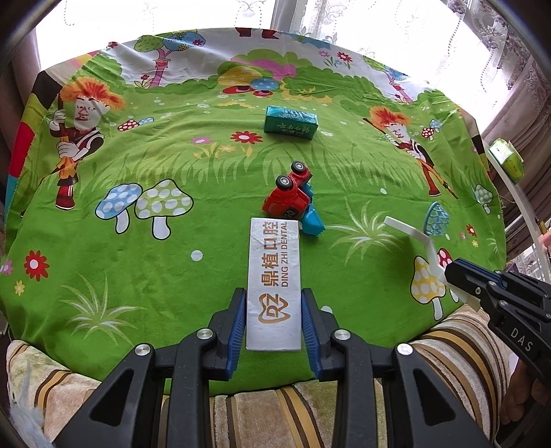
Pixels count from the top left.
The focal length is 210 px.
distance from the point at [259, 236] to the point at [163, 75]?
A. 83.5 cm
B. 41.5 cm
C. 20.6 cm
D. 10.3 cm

B

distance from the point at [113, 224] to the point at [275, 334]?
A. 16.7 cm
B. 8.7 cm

A

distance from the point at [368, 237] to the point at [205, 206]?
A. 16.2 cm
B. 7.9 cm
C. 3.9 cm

A

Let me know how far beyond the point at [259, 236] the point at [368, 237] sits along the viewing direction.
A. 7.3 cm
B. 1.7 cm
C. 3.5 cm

A

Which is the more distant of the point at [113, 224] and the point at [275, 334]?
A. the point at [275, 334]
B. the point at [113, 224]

B

